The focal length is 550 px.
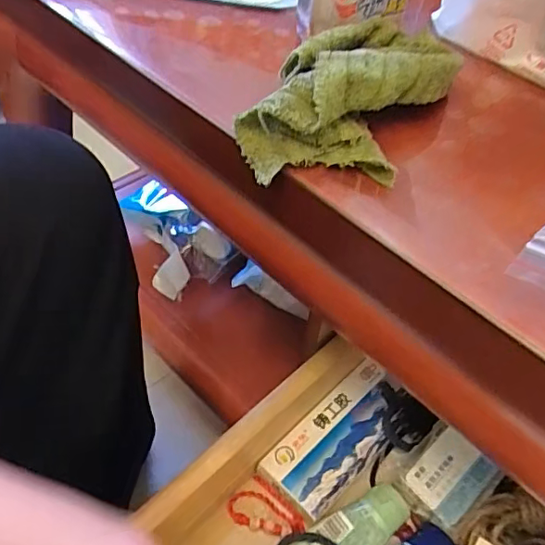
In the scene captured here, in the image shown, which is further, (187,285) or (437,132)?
(187,285)

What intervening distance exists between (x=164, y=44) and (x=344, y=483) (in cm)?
35.4

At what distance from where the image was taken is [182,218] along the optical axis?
2.136 feet

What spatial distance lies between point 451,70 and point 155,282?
41.6 centimetres

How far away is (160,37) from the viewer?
376 mm

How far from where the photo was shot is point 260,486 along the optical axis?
0.448 m

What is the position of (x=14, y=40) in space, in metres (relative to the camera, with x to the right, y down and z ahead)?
(-0.235, -0.212, 0.498)

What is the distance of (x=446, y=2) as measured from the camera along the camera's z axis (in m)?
0.369

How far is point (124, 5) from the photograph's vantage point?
40.7cm

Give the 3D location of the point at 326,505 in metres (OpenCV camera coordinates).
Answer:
(0.042, 0.180, 0.422)

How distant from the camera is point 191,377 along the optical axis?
2.063 ft

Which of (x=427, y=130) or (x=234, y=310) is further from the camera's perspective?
(x=234, y=310)

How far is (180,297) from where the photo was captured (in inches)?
25.21

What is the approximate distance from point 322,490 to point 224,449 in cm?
9.5

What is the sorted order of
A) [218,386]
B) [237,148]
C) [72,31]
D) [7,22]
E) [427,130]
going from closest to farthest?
[237,148]
[427,130]
[72,31]
[7,22]
[218,386]

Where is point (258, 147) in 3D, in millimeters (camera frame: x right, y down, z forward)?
(-8, -68, 297)

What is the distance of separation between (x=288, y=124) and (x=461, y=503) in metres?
0.311

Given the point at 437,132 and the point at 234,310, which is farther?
the point at 234,310

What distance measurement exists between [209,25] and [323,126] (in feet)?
0.540

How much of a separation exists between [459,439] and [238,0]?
0.383 meters

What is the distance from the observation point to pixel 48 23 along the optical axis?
0.420 metres

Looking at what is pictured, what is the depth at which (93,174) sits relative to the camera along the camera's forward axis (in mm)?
332

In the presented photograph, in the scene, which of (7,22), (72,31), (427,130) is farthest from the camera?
(7,22)
